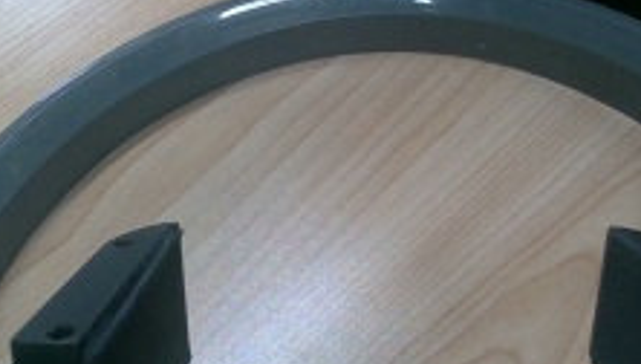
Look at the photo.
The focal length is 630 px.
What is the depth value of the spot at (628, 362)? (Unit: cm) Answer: 9.0
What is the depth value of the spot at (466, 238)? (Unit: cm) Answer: 17.2
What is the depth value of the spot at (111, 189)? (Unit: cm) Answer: 18.4
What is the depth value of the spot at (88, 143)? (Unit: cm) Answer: 18.3
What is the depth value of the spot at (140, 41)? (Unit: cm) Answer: 19.1
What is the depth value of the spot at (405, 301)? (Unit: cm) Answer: 16.3
